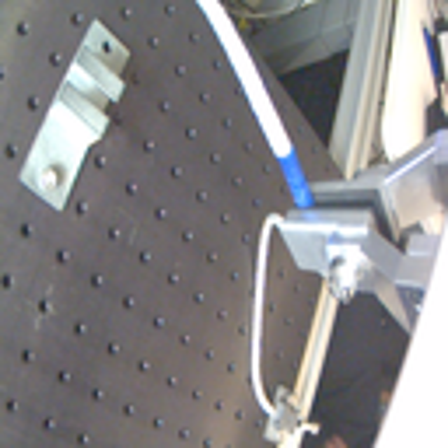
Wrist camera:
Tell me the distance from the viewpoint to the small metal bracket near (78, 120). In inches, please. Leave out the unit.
7.2
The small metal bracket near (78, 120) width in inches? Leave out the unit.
1.2
